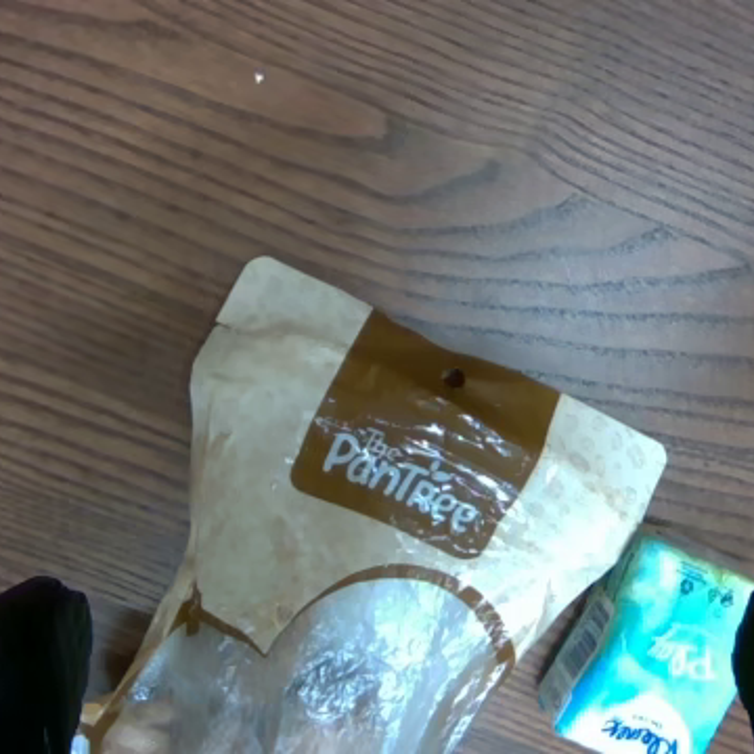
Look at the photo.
* **jaw tips to the packet at pixel (419, 493) forward along the gripper's axis:** 10.9 centimeters.
